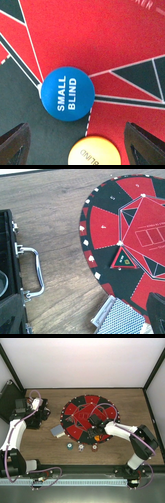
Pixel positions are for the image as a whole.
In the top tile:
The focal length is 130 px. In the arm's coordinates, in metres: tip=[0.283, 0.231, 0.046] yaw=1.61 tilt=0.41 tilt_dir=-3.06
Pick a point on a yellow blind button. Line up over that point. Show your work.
Yellow blind button: pixel (94, 151)
Going straight down, the gripper lands at: (77, 120)
Offset right in the image ≈ 0.016 m
Offset up in the image ≈ -0.029 m
Image right, in the arm's axes = (cos(yaw), sin(yaw)) = (cos(1.61), sin(1.61)) = (-0.039, 0.999)
Image up, in the arm's axes = (-sin(yaw), cos(yaw)) = (-0.999, -0.039)
Move = offset right × image right + offset up × image up = 0.016 × (-0.039, 0.999) + (-0.029) × (-0.999, -0.039) = (0.028, 0.017) m
Goal = tip + move = (0.283, 0.231) + (0.028, 0.017) = (0.311, 0.248) m
Length of the move = √(0.028² + 0.017²) = 0.033 m
Lined up before moving (within 0.02 m)? 0.033 ≥ 0.02, so no
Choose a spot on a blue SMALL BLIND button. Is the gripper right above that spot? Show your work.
Blue SMALL BLIND button: pixel (67, 93)
Going straight down, the gripper lands at: (77, 120)
Offset right in the image ≈ -0.009 m
Offset up in the image ≈ 0.024 m
Image right, in the arm's axes = (cos(yaw), sin(yaw)) = (cos(1.61), sin(1.61)) = (-0.039, 0.999)
Image up, in the arm's axes = (-sin(yaw), cos(yaw)) = (-0.999, -0.039)
Move = offset right × image right + offset up × image up = -0.009 × (-0.039, 0.999) + 0.024 × (-0.999, -0.039) = (-0.024, -0.010) m
Goal = tip + move = (0.283, 0.231) + (-0.024, -0.010) = (0.259, 0.221) m
Length of the move = √((-0.024)² + (-0.010)²) = 0.026 m
Lined up (within 0.02 m)? 0.026 ≥ 0.02, so no
